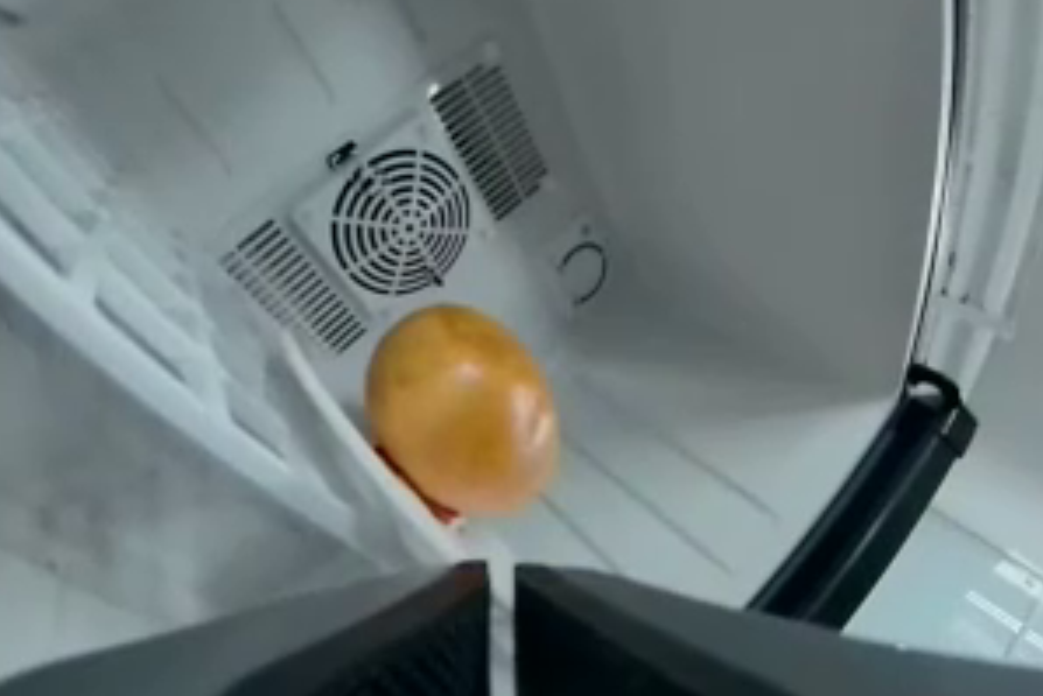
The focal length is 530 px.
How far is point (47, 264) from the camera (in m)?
0.071
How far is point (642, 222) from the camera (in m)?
0.352
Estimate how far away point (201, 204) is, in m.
0.223
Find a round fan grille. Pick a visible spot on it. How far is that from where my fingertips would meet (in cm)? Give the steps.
Where the fingertips would meet: pixel (546, 550), depth ~ 11.0 cm
Round fan grille: pixel (407, 204), depth ~ 27.5 cm
Ahead = object depth - fingertip depth = 27.5 - 11.0 = 16.5 cm
Right of the fingertips ~ -6.2 cm
Down from the fingertips ~ -10.9 cm
Total distance = sqrt(ahead**2 + right**2 + down**2) = sqrt(16.5**2 + (-6.2)**2 + (-10.9)**2) = 20.7 cm
